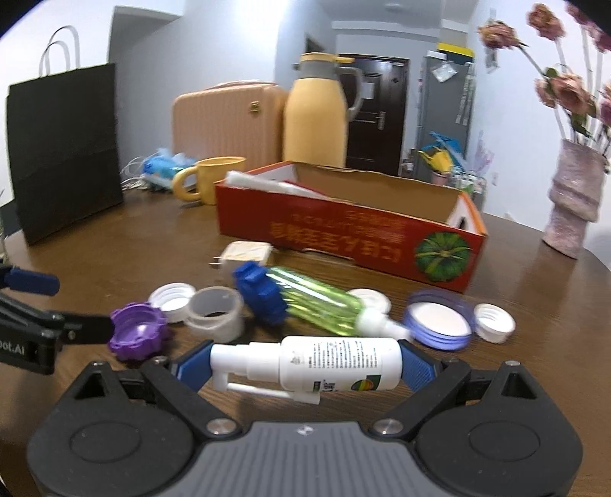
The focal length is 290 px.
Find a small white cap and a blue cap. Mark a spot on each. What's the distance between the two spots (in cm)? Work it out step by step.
Small white cap: pixel (372, 296), depth ~ 25.1 cm
Blue cap: pixel (259, 292), depth ~ 19.3 cm
Offset across the image ~ 9.1 cm
Depth offset = 25.1 - 19.3 = 5.8 cm
Total distance = sqrt(offset across the image**2 + depth offset**2) = sqrt(9.1**2 + 5.8**2) = 10.8 cm
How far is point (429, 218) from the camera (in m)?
0.46
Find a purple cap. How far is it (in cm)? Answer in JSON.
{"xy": [141, 330], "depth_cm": 19.6}
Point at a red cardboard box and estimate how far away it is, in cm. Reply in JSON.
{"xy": [408, 228], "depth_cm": 26.8}
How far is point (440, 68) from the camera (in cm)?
207.3
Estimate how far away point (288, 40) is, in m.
2.30
